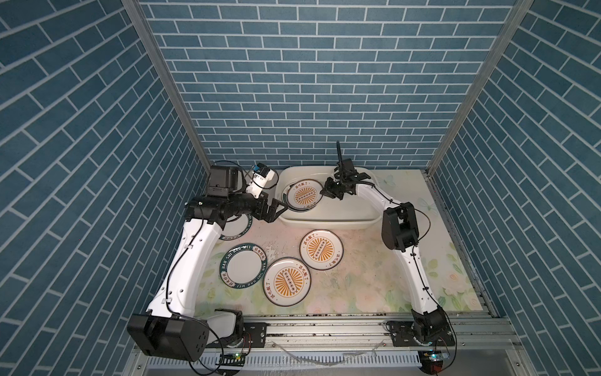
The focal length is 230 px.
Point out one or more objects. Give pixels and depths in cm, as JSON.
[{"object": "aluminium mounting rail", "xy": [474, 333], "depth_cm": 77.2}]
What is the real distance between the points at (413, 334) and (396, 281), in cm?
17.7
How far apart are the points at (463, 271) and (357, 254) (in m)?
0.411
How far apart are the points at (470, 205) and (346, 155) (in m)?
0.591
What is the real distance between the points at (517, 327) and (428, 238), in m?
0.486
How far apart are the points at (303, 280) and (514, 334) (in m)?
0.724
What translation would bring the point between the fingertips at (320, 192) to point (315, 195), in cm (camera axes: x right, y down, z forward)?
-2.3, 1.3, 1.0
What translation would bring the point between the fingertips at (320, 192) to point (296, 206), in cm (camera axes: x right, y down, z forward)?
-10.9, 6.3, -2.1
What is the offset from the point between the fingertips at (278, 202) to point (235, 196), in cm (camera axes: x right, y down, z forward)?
-9.2, -2.1, -13.0
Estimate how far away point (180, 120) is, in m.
0.998
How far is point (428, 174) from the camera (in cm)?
126.7
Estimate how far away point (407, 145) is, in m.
1.151
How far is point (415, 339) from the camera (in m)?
0.737
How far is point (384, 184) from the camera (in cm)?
119.5
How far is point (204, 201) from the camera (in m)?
0.497
